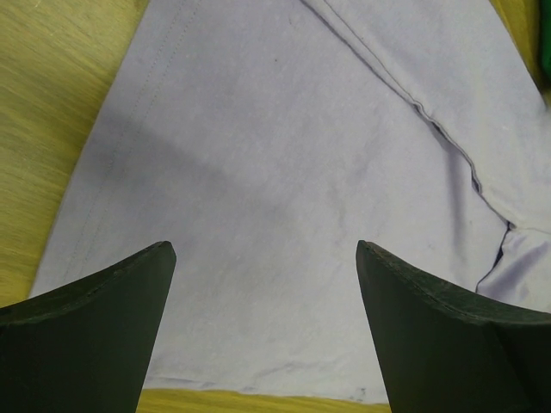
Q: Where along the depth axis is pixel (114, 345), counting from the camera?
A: 3.8 inches
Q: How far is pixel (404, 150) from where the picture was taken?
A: 10.3 inches
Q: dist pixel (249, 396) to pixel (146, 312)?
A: 7.5 inches
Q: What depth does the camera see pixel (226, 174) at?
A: 8.1 inches
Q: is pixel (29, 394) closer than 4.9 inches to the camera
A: yes
